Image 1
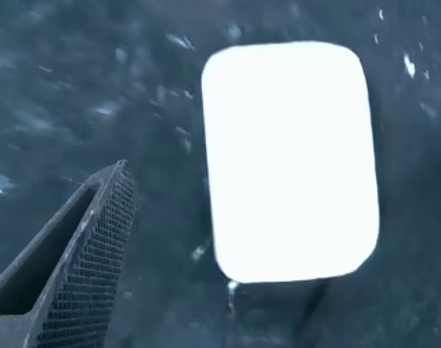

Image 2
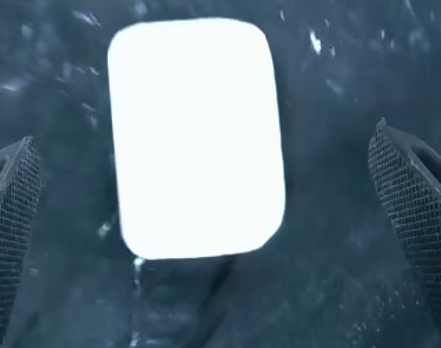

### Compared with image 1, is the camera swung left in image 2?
no

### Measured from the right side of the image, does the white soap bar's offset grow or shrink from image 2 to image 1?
shrink

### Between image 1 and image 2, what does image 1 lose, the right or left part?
right

